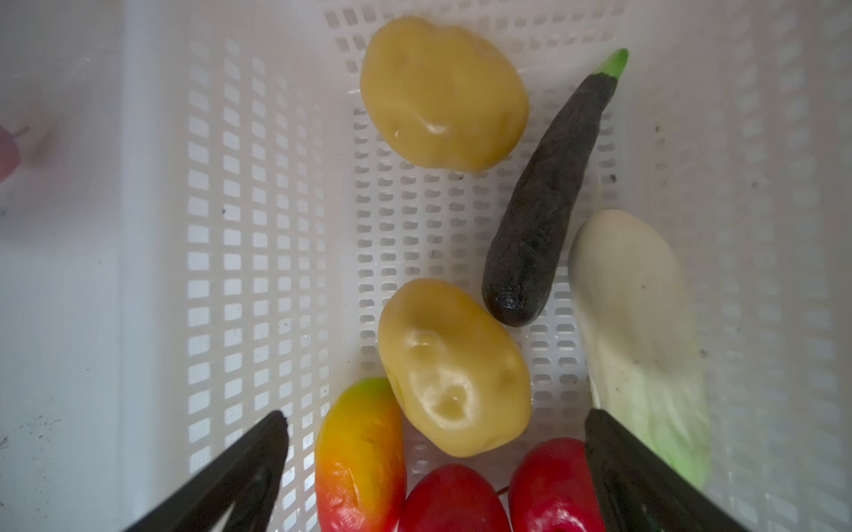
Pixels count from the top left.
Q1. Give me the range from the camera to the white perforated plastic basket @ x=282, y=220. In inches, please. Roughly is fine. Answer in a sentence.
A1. In camera coordinates, the white perforated plastic basket @ x=282, y=220 has a depth of 6 in.

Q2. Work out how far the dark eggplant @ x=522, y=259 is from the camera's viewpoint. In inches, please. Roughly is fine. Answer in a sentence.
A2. From the viewpoint of this photo, the dark eggplant @ x=522, y=259 is 6 in away.

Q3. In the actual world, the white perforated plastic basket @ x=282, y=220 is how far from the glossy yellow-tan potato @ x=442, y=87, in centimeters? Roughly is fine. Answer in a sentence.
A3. Taking depth into account, the white perforated plastic basket @ x=282, y=220 and the glossy yellow-tan potato @ x=442, y=87 are 10 cm apart.

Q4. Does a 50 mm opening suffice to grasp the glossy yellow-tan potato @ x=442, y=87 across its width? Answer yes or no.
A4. no

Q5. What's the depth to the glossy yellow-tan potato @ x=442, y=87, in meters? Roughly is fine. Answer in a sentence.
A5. In this image, the depth of the glossy yellow-tan potato @ x=442, y=87 is roughly 0.15 m.

